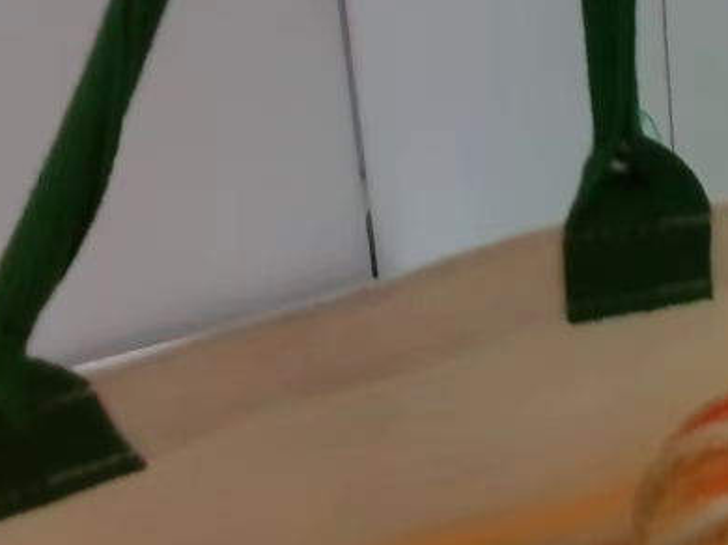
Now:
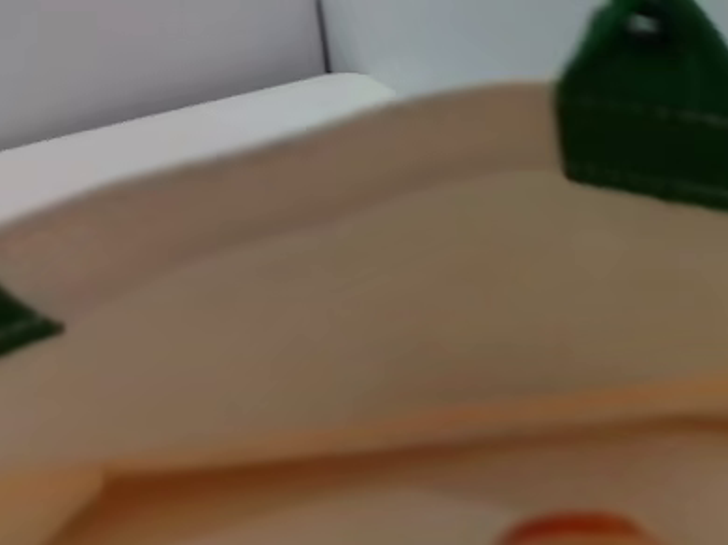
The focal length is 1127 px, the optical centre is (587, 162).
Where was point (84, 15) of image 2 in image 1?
[154, 240]
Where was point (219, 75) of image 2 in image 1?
[274, 294]
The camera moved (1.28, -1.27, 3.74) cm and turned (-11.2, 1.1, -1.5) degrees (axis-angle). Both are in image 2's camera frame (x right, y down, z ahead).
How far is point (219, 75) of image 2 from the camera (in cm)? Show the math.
Match in image 1: (274, 294)
Lens distortion: small
With the camera's turn undone = (274, 294) rotated by (11.2, -1.1, 1.5) degrees = (251, 64)
Shift in x = 251 - 219 = 32 px
Pixels from centre = 251 - 587 = -336 px
Depth = (focal length * move right - pixels from centre * move ahead) / shift = (1127 * 1.28 - (-336) * 3.74) / 32 = (1442.56 - (-1256.64)) / 32 = 2699.2 / 32 = 84.3 cm
